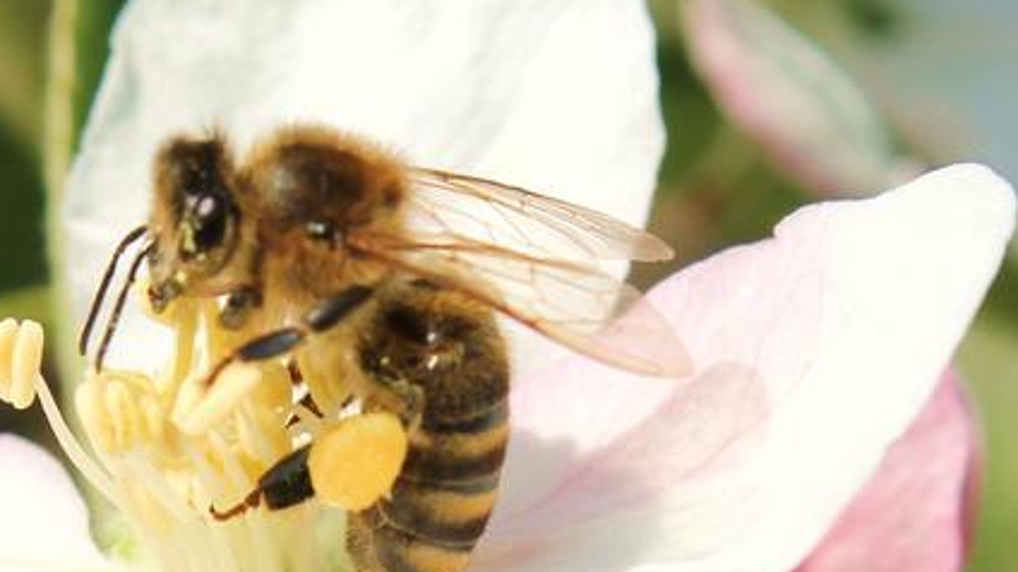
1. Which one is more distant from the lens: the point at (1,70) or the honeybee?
the point at (1,70)
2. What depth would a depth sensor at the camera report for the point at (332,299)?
11.0 centimetres
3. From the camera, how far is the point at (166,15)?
11.6 centimetres
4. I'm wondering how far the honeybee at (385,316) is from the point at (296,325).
0.2 centimetres
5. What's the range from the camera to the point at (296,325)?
11.0 centimetres
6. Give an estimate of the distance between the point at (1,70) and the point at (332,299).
3.1 centimetres
